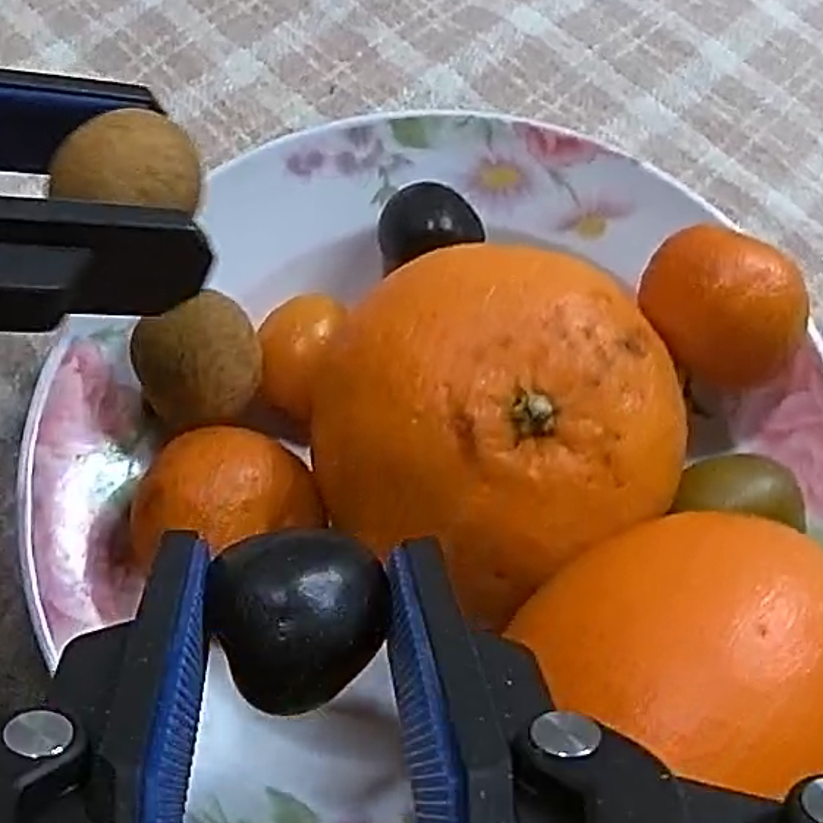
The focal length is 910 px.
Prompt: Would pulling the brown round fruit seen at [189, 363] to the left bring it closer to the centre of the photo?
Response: No.

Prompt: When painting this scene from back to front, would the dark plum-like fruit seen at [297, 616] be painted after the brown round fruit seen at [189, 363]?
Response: Yes.

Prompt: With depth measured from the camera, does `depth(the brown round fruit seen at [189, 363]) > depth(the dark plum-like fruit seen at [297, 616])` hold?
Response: Yes.

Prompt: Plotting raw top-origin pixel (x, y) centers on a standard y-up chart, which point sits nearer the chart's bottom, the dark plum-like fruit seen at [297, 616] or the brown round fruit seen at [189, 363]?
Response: The brown round fruit.

